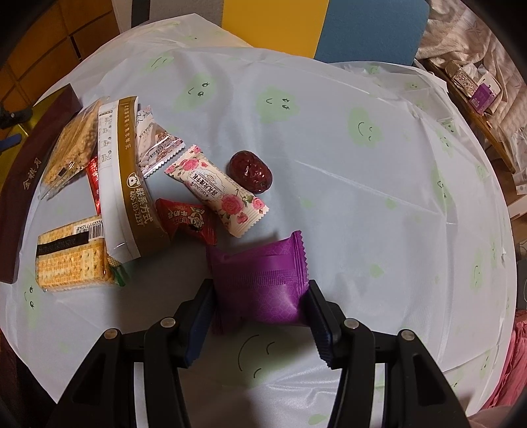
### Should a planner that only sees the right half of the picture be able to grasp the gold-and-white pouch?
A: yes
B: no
B

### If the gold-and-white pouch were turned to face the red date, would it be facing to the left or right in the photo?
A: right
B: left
A

